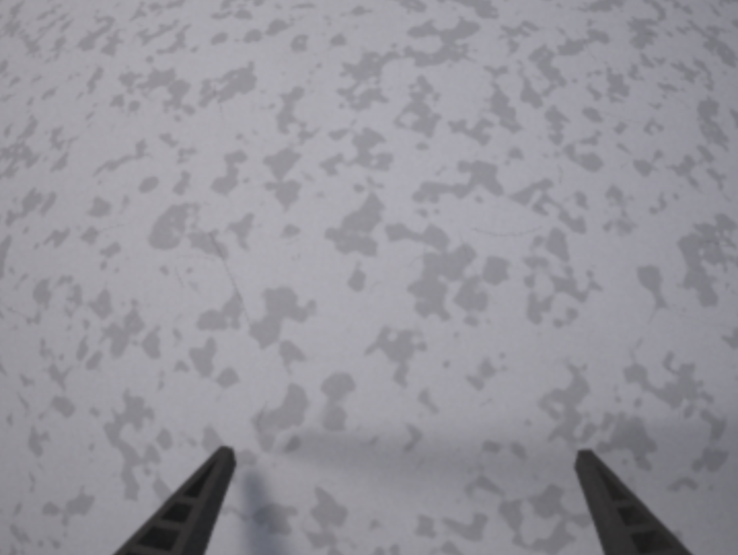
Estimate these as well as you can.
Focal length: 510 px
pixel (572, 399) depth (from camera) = 129 millimeters
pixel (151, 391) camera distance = 139 millimeters
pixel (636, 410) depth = 126 millimeters
